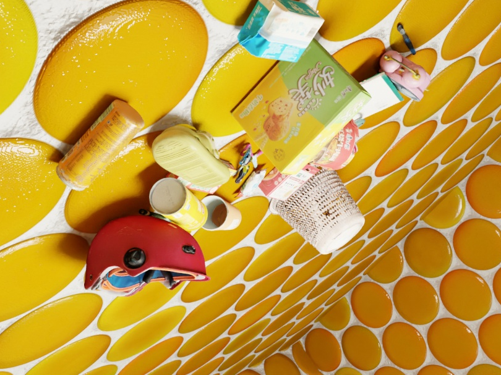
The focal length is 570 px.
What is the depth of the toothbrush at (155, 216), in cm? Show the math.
Opposite edges: (138, 212), (175, 223)
Real size across the line of sight ≈ 8.3 cm
Size in the image = √((175 − 138)² + (223 − 212)²) = 39 px
Depth = focal length × real size / size in the image = 570 × 8.3 / 39 = 121.3 cm
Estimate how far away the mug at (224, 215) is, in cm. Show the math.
Opposite edges: (201, 200), (239, 224)
Real size across the line of sight ≈ 10.5 cm
Size in the image = √((239 − 201)² + (224 − 200)²) = 45 px
Depth = focal length × real size / size in the image = 570 × 10.5 / 45 = 133.0 cm
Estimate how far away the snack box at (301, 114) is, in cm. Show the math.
Opposite edges: (258, 148), (342, 66)
Real size across the line of sight ≈ 21.4 cm
Size in the image = √((342 − 258)² + (148 − 66)²) = 117 px
Depth = focal length × real size / size in the image = 570 × 21.4 / 117 = 104.3 cm
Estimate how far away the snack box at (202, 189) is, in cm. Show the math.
Opposite edges: (167, 176), (236, 170)
Real size across the line of sight ≈ 14.1 cm
Size in the image = √((236 − 167)² + (176 − 170)²) = 69 px
Depth = focal length × real size / size in the image = 570 × 14.1 / 69 = 116.5 cm
